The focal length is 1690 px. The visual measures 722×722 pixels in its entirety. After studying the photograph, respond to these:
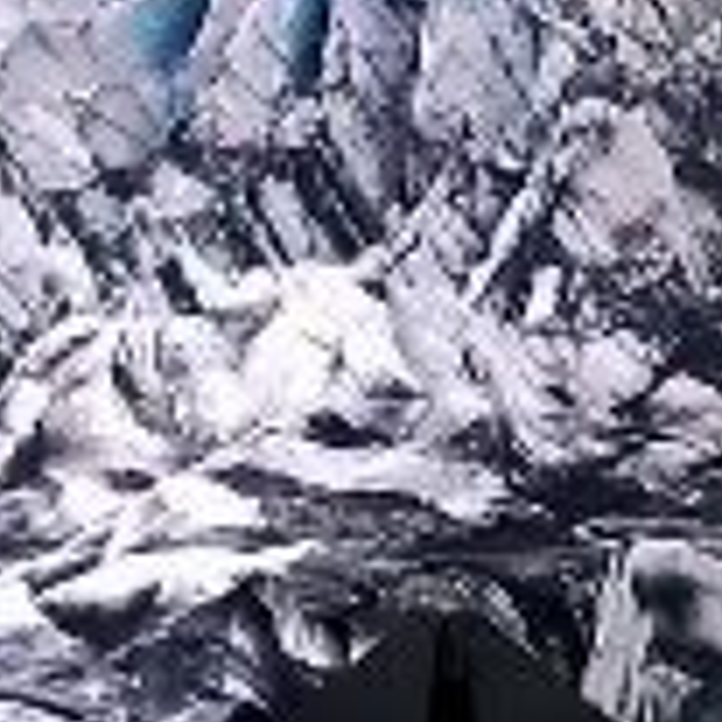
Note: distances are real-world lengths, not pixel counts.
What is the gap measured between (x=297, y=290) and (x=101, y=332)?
2.77 inches

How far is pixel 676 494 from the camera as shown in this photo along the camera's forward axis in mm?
607

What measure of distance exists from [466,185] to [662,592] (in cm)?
16.3

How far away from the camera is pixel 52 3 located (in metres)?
0.588

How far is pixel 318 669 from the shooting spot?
0.541 m

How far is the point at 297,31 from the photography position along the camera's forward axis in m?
0.614

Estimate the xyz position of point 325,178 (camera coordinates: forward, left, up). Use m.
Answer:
(0.600, 0.012, 0.065)

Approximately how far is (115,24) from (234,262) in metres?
0.095

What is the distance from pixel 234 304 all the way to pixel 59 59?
104mm

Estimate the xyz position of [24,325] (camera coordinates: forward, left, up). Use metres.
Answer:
(0.549, 0.109, 0.011)

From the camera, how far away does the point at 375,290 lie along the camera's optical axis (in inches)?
23.31

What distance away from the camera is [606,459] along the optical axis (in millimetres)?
602

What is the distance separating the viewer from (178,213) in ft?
1.901

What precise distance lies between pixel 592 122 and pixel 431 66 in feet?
0.220

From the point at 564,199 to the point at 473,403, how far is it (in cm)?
9.2

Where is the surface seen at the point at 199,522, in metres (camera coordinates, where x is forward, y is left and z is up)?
(0.543, 0.052, -0.052)

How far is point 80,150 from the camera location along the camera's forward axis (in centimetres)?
57.6

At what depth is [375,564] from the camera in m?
0.560
